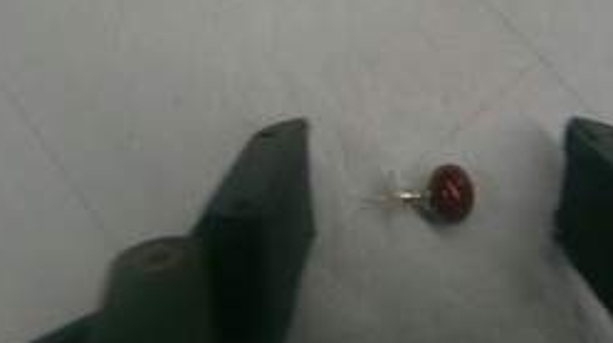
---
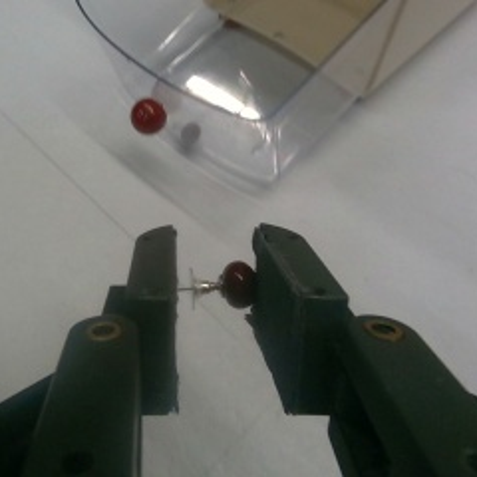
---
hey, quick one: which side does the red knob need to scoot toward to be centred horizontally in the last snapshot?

Right.

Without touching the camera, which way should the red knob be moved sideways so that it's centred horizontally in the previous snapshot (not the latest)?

Left.

